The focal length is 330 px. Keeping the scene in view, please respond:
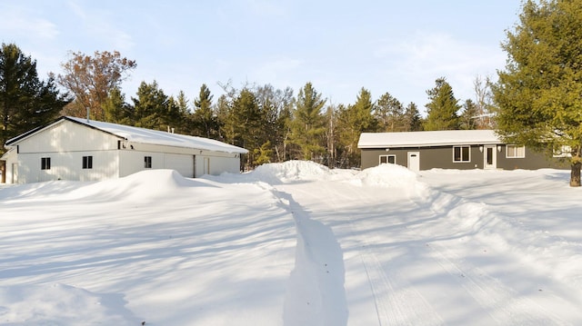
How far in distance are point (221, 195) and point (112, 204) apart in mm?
3388

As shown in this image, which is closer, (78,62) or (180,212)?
(180,212)

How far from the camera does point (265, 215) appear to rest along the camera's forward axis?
8445 mm

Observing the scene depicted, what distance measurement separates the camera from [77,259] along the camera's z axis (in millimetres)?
4695

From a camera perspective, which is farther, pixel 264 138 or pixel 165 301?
pixel 264 138

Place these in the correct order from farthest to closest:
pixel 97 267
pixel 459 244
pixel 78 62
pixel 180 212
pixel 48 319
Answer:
pixel 78 62, pixel 180 212, pixel 459 244, pixel 97 267, pixel 48 319

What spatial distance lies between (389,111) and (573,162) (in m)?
41.3

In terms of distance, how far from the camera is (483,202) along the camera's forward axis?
10.1m

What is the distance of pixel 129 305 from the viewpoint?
3197mm

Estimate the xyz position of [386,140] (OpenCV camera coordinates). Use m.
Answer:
(8.43, -2.00, 29.09)

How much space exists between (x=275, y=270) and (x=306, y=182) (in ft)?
54.6

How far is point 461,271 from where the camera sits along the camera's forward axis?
15.3 ft

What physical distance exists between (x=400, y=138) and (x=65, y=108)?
36.8 m

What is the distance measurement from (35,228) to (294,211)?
20.3 ft

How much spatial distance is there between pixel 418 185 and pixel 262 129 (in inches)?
1145

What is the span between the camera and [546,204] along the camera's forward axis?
9031 millimetres

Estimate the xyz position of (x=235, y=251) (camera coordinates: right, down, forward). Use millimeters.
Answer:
(-893, 1408, 5289)

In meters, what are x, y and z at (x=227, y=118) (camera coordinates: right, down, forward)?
(-7.37, -5.20, 38.66)

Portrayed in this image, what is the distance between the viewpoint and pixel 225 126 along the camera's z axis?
129 feet

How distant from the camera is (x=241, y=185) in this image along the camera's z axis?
15508mm

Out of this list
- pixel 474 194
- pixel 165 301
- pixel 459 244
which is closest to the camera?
pixel 165 301

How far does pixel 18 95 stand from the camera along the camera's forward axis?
24.9 metres
